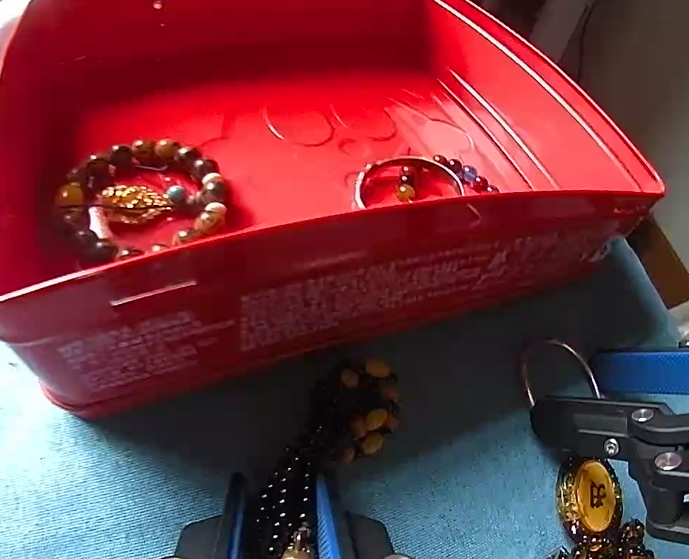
[INFO] point (253,172) depth (from camera): 0.189 m
[INFO] more distant of point (491,399) / point (298,129): point (298,129)
[INFO] true distance point (232,143) to point (298,129): 0.035 m
[INFO] point (224,125)/point (462,309) closer to camera: point (462,309)
